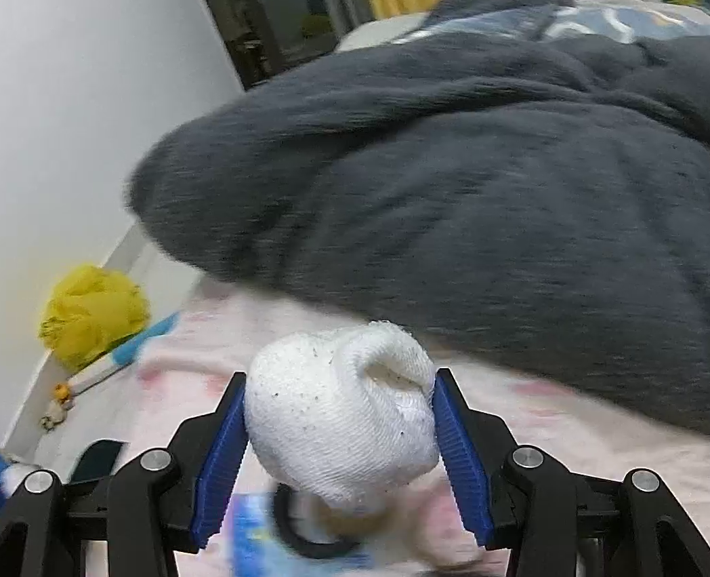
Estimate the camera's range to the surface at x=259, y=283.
32.4 cm
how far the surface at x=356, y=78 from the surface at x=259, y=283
17.6 cm
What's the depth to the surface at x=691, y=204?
17.4 cm
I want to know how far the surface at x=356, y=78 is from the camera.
28.7 cm
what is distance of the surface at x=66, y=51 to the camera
99.1 cm
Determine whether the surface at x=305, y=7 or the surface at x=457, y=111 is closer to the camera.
The surface at x=457, y=111
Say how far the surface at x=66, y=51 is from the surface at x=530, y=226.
153.7 cm
